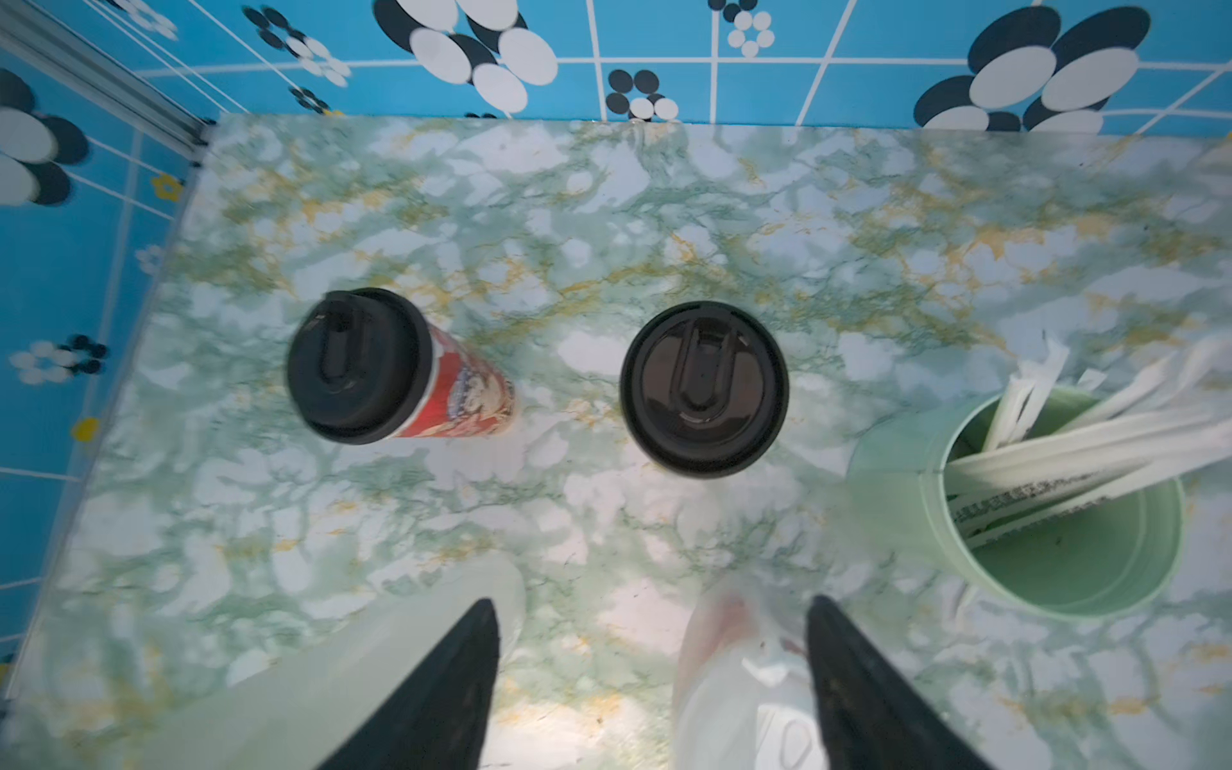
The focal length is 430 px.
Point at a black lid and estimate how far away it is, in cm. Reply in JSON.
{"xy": [703, 375], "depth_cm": 21.3}
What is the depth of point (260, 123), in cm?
51.7
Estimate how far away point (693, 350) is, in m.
0.216
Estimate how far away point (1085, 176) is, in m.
0.388
